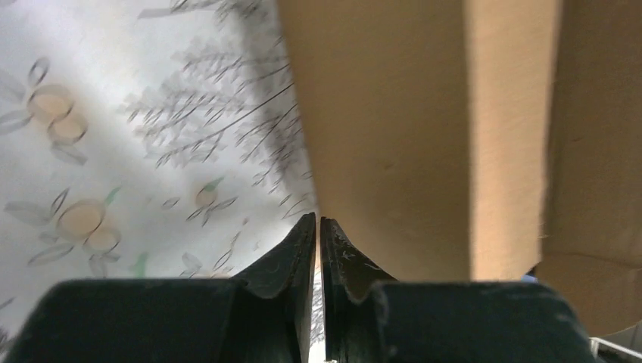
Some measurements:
From where the picture was taken, the surface at (485,156) is about 0.108 m away.
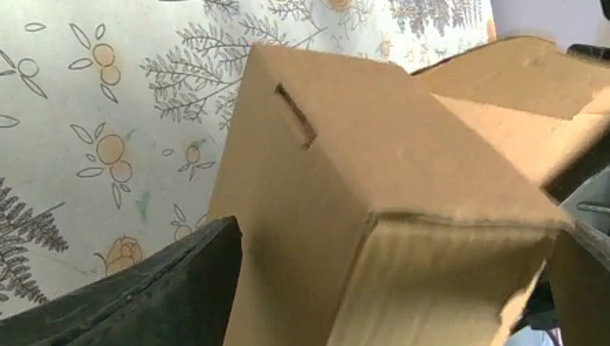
From where the picture was taken, the surface at (322,122) is about 0.135 m away.
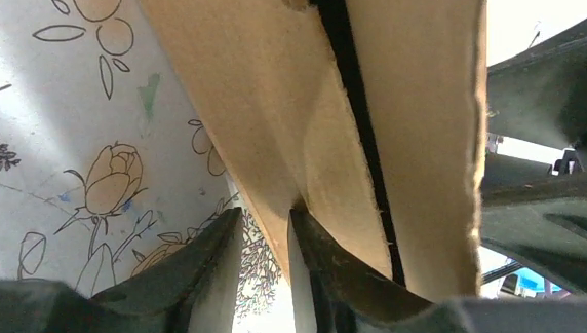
From where the picture was taken, the surface at (182,75) is about 0.117 m away.
